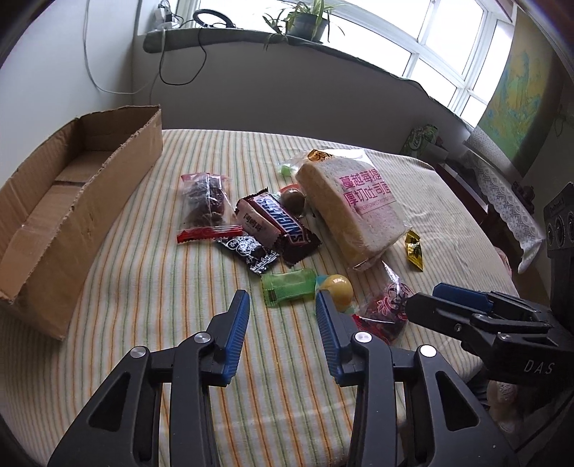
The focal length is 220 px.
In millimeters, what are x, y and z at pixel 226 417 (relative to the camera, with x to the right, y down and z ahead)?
(-33, 106, 96)

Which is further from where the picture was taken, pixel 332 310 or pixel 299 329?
pixel 299 329

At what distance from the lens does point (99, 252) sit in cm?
14.0

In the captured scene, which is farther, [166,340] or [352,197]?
[352,197]

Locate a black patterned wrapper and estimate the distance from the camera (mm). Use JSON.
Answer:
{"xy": [248, 251], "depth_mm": 168}

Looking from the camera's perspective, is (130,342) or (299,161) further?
(299,161)

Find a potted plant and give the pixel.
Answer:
(308, 21)

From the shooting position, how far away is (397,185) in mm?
329

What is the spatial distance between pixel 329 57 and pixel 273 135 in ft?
1.587

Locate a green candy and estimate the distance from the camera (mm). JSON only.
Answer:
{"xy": [287, 291], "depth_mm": 160}

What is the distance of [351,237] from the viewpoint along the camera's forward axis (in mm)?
176

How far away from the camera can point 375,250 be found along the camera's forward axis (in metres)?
0.174

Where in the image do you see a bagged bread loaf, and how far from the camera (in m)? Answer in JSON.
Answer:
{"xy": [349, 204], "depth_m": 0.178}

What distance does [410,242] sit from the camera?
0.226 meters

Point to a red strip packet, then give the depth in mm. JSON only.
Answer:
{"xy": [208, 234], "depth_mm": 175}

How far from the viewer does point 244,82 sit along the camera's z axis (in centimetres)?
54.8

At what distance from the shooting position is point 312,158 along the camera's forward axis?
0.189m

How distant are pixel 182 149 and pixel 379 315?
0.291 meters

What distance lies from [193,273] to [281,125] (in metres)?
0.679

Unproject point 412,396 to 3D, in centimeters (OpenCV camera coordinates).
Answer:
(4.6, 5.5, 5.2)

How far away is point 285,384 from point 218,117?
2.387ft

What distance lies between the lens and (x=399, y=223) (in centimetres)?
19.7

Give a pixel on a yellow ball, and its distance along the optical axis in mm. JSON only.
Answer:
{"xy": [339, 289], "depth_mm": 154}
